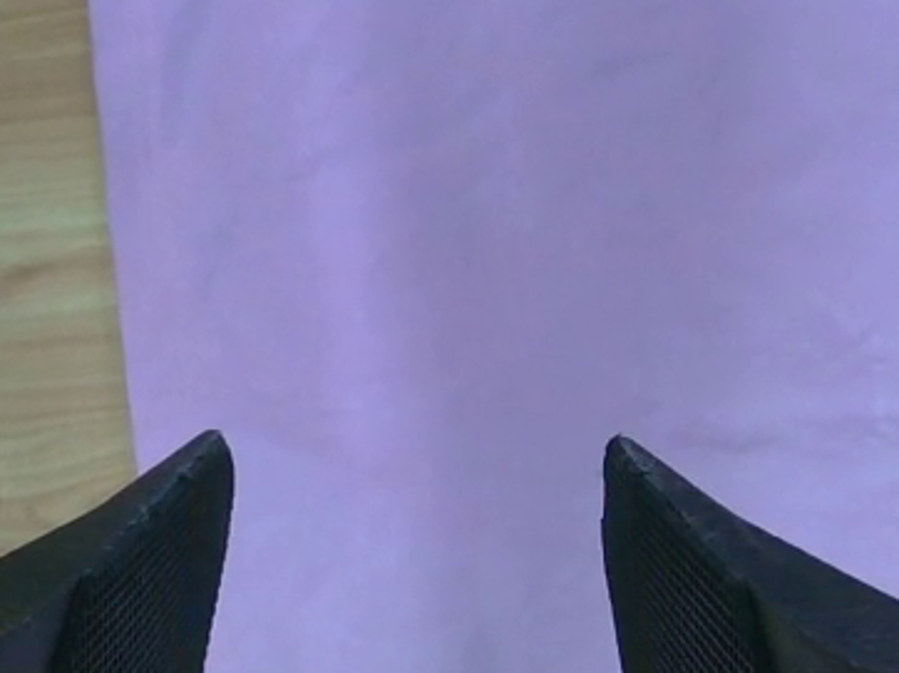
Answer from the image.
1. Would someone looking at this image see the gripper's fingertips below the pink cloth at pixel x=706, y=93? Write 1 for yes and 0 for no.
1
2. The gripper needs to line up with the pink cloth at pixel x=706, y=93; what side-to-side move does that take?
0.091 m to the right
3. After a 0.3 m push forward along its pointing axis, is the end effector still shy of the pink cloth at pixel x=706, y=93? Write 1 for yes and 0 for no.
0
